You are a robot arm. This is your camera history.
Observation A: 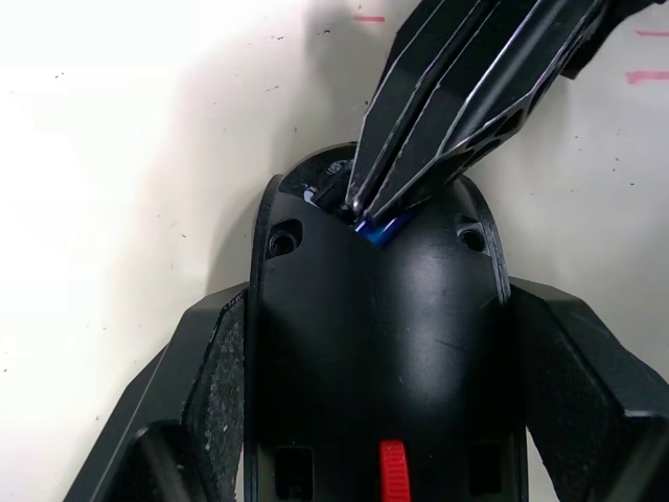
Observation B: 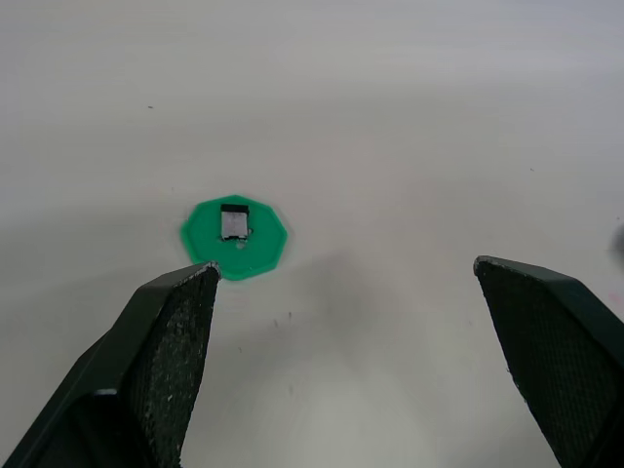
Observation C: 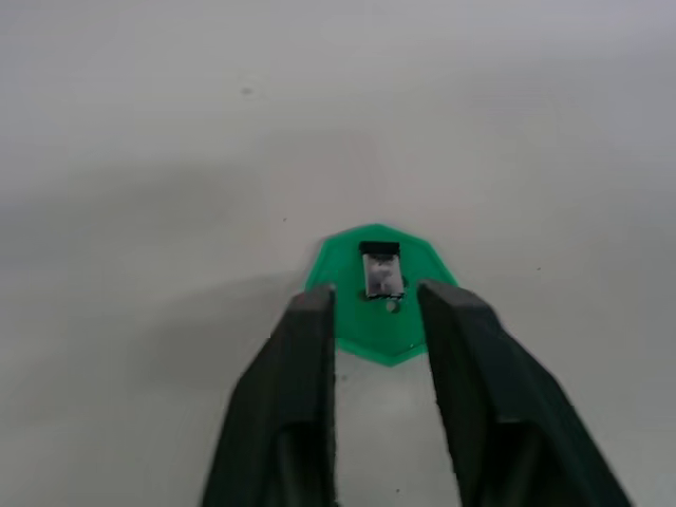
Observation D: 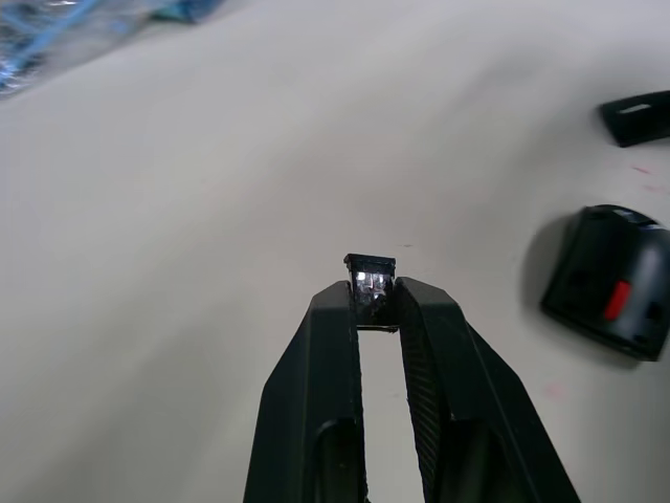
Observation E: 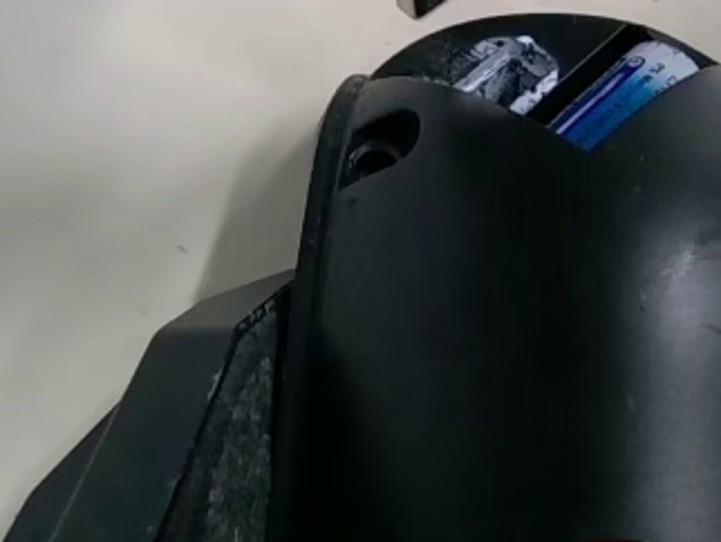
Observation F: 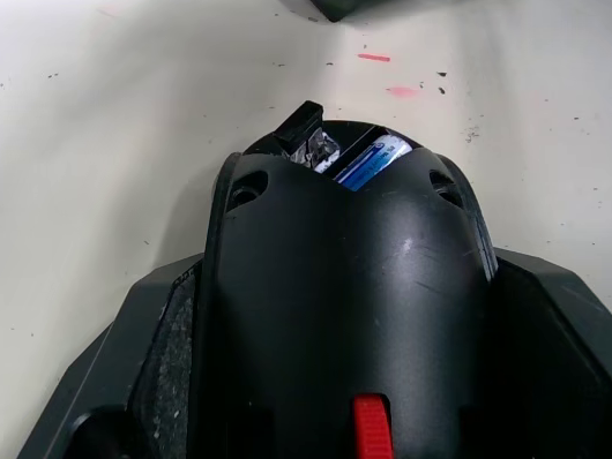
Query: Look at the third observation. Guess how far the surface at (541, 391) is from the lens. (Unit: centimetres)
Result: 6.3 cm
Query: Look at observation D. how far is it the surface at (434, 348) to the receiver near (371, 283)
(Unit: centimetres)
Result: 3.5 cm
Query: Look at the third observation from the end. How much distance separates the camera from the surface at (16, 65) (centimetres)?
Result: 36.8 cm
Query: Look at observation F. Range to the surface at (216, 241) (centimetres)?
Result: 8.9 cm
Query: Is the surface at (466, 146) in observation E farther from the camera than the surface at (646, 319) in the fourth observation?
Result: no
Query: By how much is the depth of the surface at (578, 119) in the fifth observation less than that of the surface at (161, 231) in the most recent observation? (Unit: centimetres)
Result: 2.6 cm
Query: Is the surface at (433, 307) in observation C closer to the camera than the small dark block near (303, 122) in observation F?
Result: yes
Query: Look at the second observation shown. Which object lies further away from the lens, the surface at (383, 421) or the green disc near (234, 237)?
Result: the green disc near (234, 237)
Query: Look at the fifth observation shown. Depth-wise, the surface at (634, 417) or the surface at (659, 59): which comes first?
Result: the surface at (634, 417)
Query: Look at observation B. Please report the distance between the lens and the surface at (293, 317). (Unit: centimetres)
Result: 16.4 cm
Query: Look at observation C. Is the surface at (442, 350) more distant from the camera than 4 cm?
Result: yes
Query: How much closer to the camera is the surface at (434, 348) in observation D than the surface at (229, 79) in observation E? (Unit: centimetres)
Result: 7.2 cm
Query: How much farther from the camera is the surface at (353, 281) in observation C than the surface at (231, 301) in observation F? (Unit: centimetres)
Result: 4.9 cm
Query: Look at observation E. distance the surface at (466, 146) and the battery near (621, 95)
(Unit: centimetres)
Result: 2.0 cm
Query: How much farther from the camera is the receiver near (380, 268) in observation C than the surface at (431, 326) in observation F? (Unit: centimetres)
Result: 5.0 cm
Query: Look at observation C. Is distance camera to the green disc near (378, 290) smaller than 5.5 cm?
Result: no
